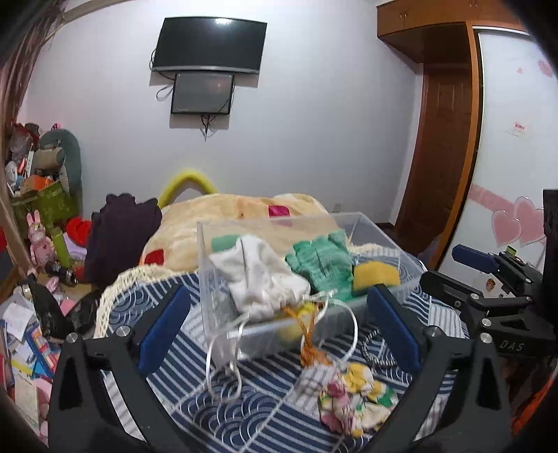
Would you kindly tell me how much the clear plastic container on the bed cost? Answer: I'm sorry, but I can't tell the container's price from the photo.
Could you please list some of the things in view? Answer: Clear bin, cloths, bed, wall screens, door, hearts on wall
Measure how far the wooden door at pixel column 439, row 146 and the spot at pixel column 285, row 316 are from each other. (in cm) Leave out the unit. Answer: 223.6
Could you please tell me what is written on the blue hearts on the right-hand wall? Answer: The hearts on the right-hand wall are actually pink, not blue, and I can't make out any writing on them.
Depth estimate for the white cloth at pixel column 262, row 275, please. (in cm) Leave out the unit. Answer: 17.9
